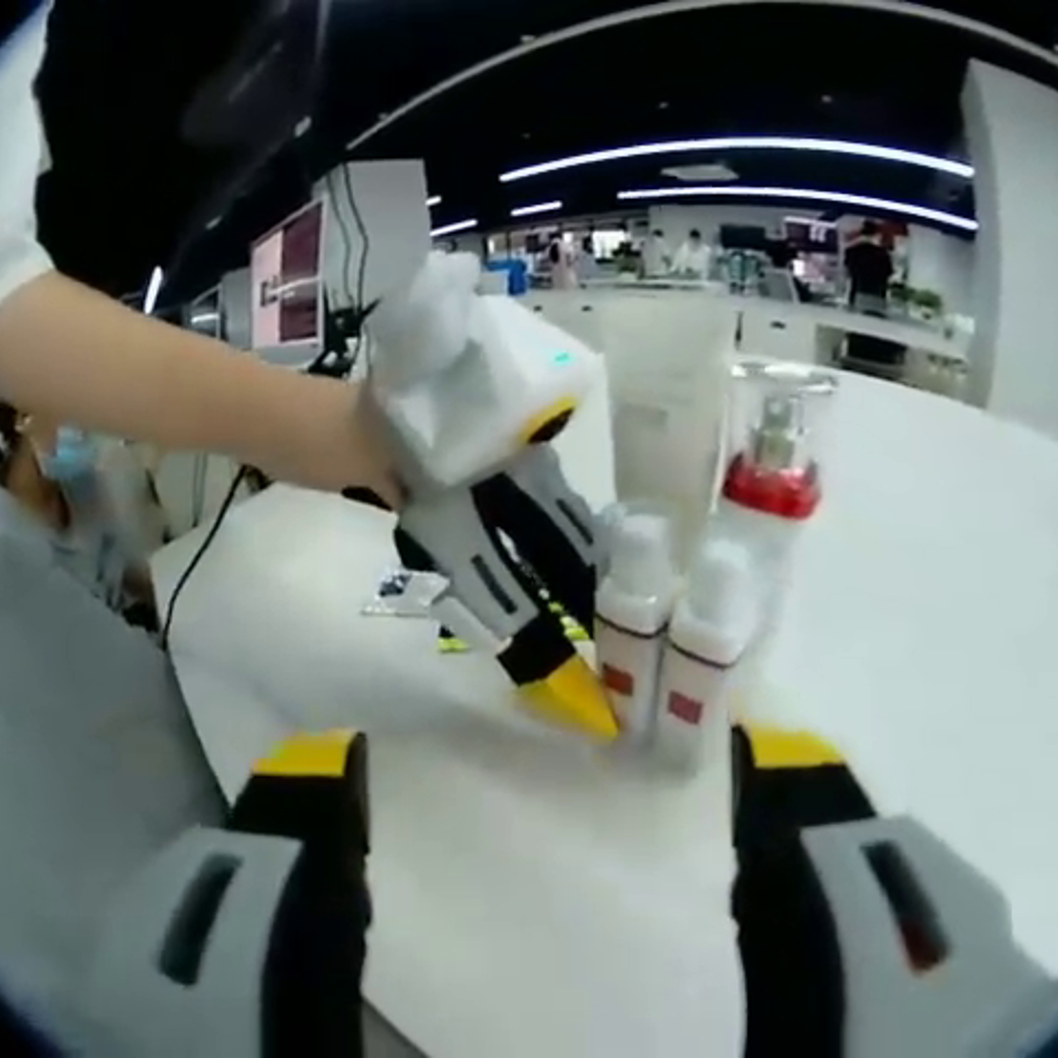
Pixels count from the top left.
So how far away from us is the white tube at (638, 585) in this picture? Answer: About 0.157 m.
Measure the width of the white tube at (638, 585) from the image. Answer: About 0.025 m.
